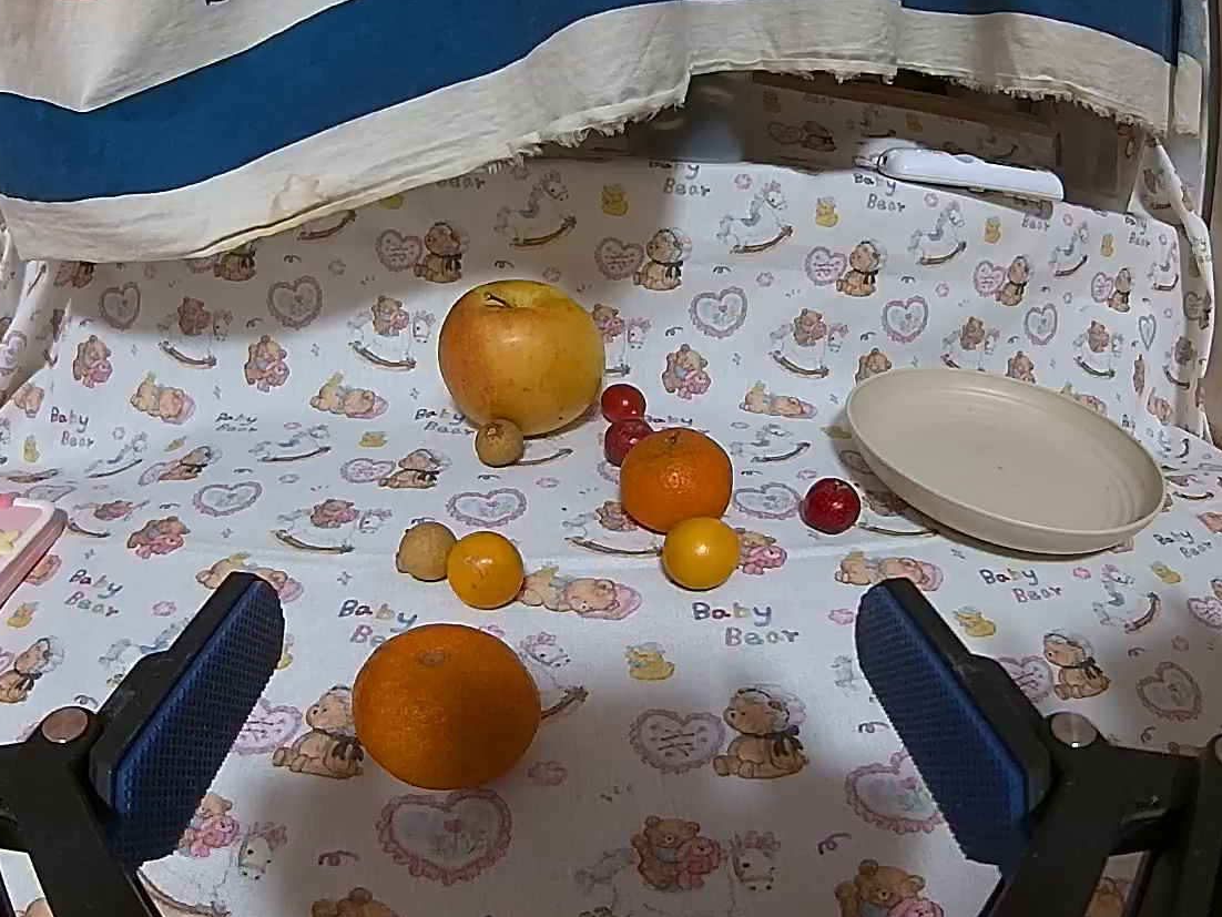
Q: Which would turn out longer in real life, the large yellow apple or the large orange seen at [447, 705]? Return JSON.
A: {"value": "large yellow apple"}
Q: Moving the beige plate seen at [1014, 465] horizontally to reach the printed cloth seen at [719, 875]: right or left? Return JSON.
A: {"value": "left"}
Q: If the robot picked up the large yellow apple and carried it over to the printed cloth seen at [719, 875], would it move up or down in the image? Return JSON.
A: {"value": "down"}
